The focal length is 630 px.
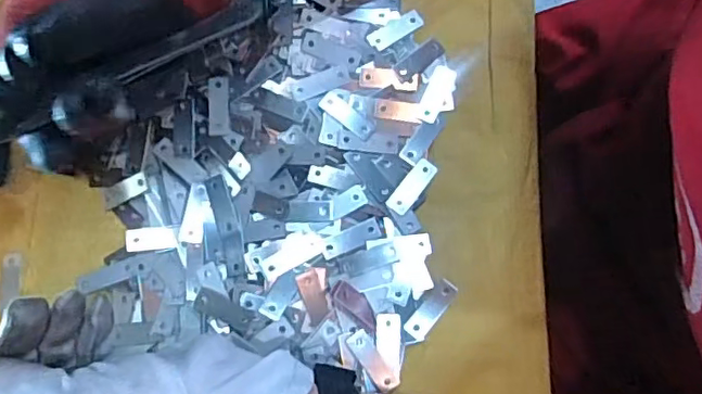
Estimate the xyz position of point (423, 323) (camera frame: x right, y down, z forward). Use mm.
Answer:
(40, 69, 339)

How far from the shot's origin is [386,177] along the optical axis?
36.2 centimetres

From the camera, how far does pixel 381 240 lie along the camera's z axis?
1.159 ft

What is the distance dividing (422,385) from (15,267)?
0.238m

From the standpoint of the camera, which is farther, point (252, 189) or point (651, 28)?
point (651, 28)

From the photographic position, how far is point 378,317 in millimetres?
342

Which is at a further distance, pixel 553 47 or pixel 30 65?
pixel 553 47

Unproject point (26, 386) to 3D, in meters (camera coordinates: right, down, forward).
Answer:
(-0.122, 0.071, 0.240)

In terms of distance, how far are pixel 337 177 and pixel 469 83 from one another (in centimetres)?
9.8

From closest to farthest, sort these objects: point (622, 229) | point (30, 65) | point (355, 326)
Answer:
point (30, 65), point (355, 326), point (622, 229)

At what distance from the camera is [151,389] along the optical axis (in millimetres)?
241

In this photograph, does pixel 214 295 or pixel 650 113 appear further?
pixel 650 113

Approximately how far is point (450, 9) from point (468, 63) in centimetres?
3.8

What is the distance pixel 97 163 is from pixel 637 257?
1.206 ft

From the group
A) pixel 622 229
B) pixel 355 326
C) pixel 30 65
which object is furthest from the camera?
pixel 622 229

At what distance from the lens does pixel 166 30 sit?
313 mm

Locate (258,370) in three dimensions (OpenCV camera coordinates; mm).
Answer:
(-39, 73, 265)

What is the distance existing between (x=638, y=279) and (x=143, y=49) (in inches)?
14.27

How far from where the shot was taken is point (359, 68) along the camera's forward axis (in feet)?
1.215

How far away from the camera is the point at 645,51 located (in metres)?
0.472

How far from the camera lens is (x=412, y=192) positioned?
1.185 feet

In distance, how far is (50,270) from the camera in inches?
14.27

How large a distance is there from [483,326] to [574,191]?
0.528ft
